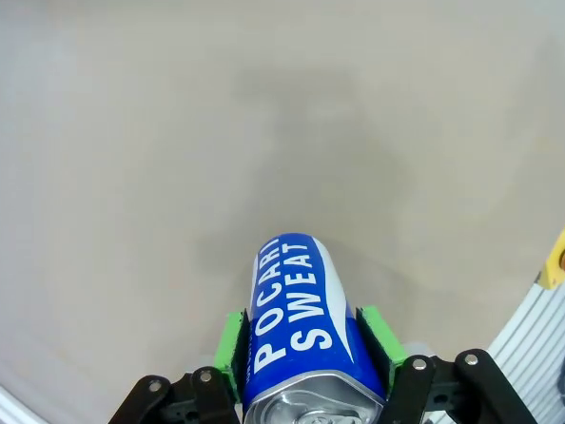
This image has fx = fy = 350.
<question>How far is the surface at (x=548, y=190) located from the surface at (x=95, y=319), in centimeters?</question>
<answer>41.0 cm</answer>
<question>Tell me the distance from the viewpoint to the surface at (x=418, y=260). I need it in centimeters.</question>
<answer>24.9 cm</answer>
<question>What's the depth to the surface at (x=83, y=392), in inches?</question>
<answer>10.8 in</answer>
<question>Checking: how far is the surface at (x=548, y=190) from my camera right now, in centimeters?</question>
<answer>24.0 cm</answer>
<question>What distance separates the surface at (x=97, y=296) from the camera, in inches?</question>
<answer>10.0 in</answer>
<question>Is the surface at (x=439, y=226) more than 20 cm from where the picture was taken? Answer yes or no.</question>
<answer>yes</answer>
